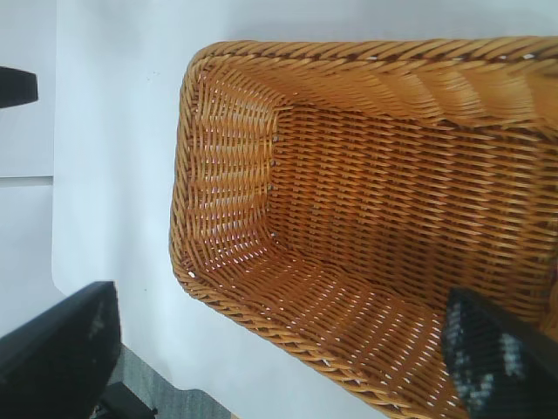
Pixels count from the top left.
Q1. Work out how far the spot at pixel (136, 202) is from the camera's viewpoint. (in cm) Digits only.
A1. 52.3

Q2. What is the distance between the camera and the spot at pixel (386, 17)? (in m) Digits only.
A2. 0.316

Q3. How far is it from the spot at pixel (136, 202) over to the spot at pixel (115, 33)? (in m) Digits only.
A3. 0.203

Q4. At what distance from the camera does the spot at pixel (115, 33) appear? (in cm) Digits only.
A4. 53.4

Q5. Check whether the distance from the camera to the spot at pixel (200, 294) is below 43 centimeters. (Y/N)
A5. Y

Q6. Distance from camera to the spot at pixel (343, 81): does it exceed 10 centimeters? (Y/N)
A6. Y

